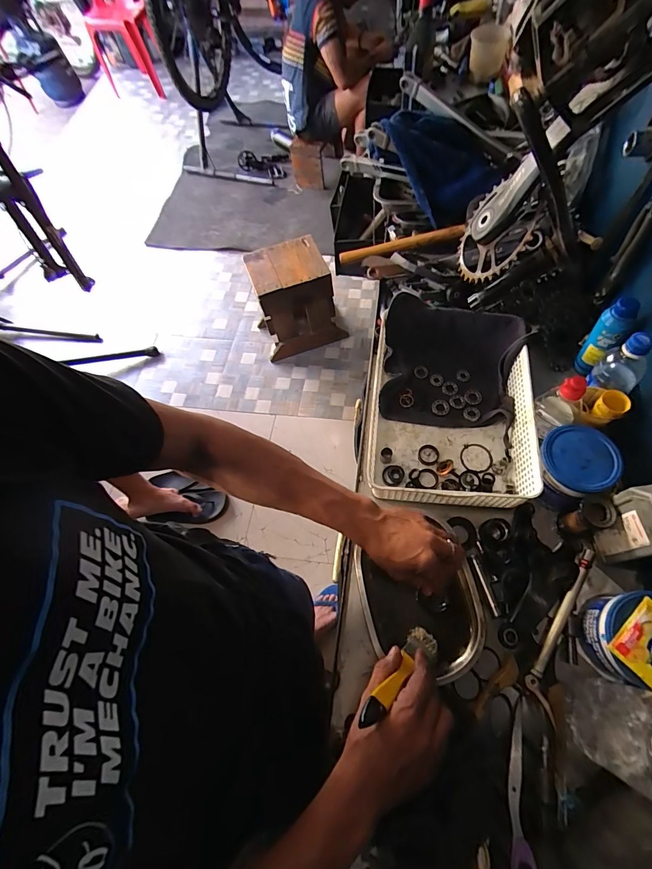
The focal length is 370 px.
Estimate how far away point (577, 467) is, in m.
0.513
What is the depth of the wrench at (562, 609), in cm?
49.4
